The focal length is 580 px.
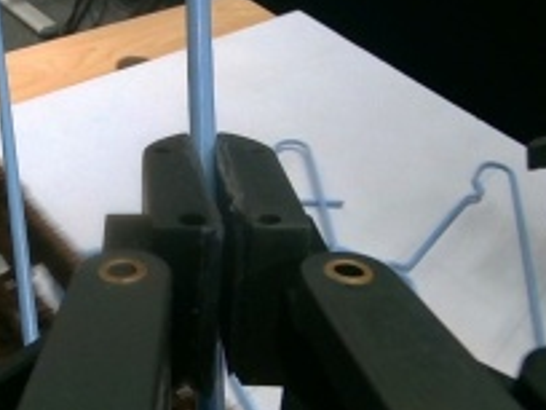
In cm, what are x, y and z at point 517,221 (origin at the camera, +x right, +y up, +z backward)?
(20.9, -1.5, -55.6)

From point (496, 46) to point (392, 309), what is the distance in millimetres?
1276

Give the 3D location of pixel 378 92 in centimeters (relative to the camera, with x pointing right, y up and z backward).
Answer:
(10.8, 11.9, -65.5)

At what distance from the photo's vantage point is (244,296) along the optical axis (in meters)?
0.090

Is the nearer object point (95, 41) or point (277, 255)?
point (277, 255)

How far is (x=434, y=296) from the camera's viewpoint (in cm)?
44.9

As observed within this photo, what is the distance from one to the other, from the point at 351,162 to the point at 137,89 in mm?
204

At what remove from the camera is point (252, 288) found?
0.294ft

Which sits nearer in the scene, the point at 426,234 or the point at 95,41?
the point at 426,234

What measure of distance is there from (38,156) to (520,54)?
1051 mm

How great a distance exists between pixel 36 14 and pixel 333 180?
157.8 cm

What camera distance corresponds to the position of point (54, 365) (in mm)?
59

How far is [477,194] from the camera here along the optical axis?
0.566 metres

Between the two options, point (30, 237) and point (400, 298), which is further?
point (30, 237)

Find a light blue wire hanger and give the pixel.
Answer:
[196,36]

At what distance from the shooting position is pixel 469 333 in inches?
17.04

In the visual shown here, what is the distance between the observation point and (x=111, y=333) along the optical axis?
0.065m

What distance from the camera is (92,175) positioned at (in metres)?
0.421
